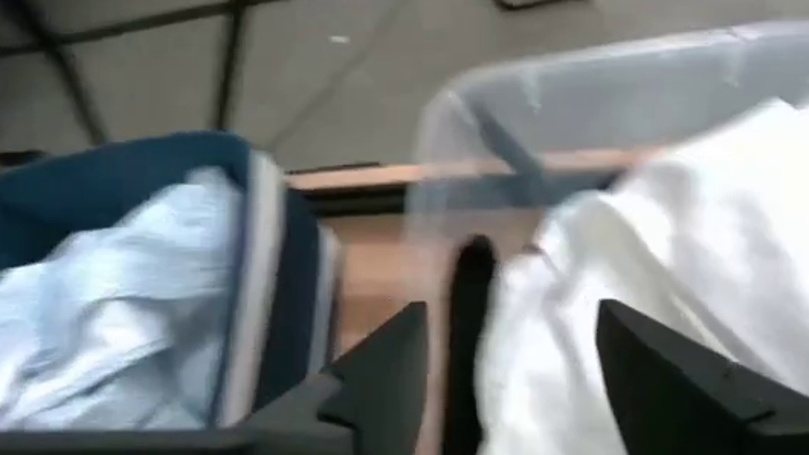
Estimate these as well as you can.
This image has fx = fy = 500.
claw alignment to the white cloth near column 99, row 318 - 0.211 m to the left; 0.079 m down
